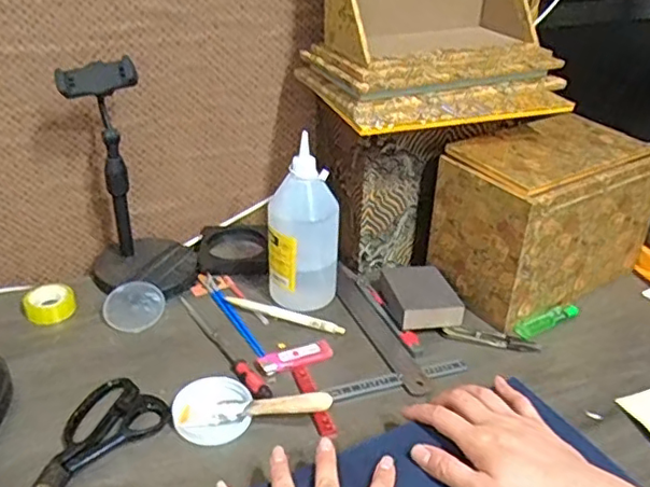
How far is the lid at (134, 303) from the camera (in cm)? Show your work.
Edges: (102, 307), (165, 307)
Real span across the view ≈ 7.0 cm
Apparent span = 165 − 102 = 63 px
Focal length ≈ 630 px
Distance from the camera = focal length × real span / apparent span = 630 × 7.0 / 63 = 70.0 cm
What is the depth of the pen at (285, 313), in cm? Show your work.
Edges: (224, 297), (345, 332)
Real span across the view ≈ 14.1 cm
Apparent span = √((345 − 224)² + (332 − 297)²) = 126 px
Distance from the camera = focal length × real span / apparent span = 630 × 14.1 / 126 = 70.5 cm
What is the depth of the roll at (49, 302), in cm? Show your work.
Edges: (21, 305), (77, 305)
Real span across the view ≈ 6.1 cm
Apparent span = 77 − 21 = 56 px
Distance from the camera = focal length × real span / apparent span = 630 × 6.1 / 56 = 68.6 cm
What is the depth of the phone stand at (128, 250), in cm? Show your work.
Edges: (123, 57), (168, 299)
Real span across the view ≈ 27.8 cm
Apparent span = √((168 − 123)² + (299 − 57)²) = 246 px
Distance from the camera = focal length × real span / apparent span = 630 × 27.8 / 246 = 71.2 cm
